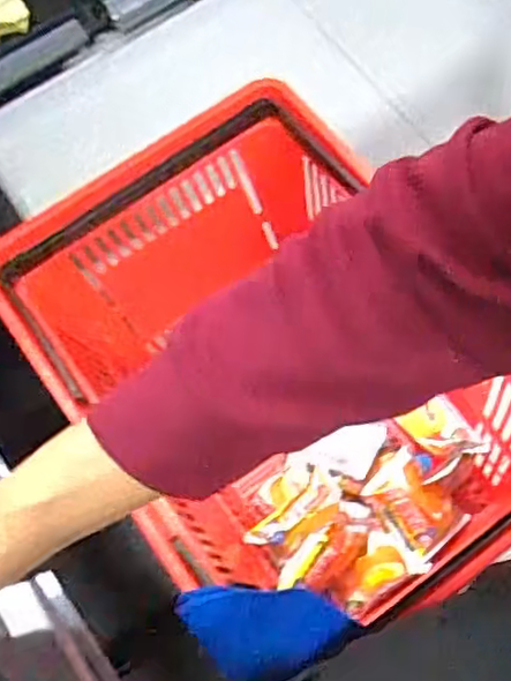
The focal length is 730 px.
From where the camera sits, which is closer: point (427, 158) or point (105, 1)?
point (427, 158)

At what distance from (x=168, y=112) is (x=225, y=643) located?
0.92 meters

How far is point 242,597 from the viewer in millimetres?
542

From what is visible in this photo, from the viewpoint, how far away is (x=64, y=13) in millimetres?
1071

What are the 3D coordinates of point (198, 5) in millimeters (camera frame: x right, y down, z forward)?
(-62, -447, 1098)

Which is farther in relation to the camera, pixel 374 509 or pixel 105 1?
pixel 105 1

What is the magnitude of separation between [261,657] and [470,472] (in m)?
0.34

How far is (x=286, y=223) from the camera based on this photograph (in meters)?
0.85

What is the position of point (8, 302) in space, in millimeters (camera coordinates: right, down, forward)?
(-196, -24, 671)

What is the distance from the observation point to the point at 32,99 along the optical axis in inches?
44.53

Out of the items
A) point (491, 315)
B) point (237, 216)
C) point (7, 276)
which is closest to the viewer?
point (491, 315)

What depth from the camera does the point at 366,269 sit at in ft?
1.05

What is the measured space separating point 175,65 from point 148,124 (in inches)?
4.20

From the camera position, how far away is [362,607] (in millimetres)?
717

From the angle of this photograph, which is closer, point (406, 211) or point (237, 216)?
point (406, 211)

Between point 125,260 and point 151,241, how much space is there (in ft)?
0.10

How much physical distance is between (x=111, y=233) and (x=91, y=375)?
0.16m

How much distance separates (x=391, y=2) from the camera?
43.14 inches

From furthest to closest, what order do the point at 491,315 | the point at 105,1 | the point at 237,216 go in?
the point at 105,1 > the point at 237,216 > the point at 491,315

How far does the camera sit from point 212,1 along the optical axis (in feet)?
3.60

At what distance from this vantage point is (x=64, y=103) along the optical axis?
45.39 inches

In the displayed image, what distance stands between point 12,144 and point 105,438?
36.23 inches

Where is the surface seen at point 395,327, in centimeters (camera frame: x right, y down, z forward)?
(6.3, -0.5, 32.2)
